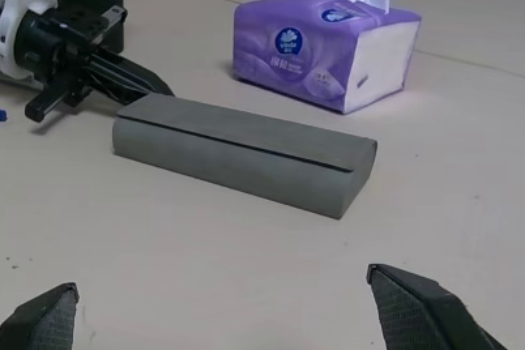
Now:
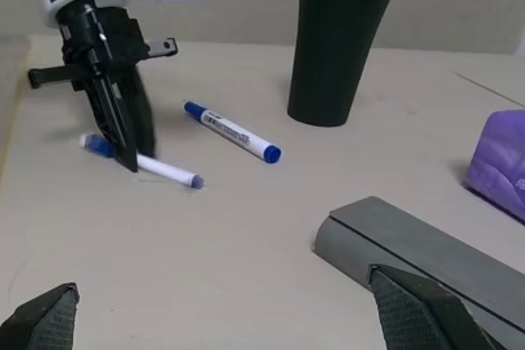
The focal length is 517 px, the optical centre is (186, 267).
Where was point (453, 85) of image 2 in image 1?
[212, 4]
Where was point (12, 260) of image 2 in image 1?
out of view
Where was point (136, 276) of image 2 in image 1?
out of view
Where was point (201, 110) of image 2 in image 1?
out of view
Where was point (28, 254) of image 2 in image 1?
out of view
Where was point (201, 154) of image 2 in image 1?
out of view
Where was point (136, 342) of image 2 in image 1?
out of view
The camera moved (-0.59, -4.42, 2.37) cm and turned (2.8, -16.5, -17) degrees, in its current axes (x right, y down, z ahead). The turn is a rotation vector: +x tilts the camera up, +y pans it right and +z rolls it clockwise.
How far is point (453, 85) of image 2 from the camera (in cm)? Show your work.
Match in image 1: (212, 4)
Lens distortion: small
Without the rotation = (212, 4) rotated by (-2.8, 16.5, 17) degrees = (442, 58)
Parallax in y = 58 - 85 = -27 px
Pixels from centre = 58 - 267 = -209 px
Depth = (focal length × move down - pixels from centre × move ahead) / parallax = (517 × (-4.42) - (-209) × 2.37) / (-27) = (-2285.14 - (-495.33)) / (-27) = -1789.81 / (-27) = 66.3 cm
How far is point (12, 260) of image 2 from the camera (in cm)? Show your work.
Match in image 1: out of view, so can't triangulate
Depth ≈ 28.4 cm
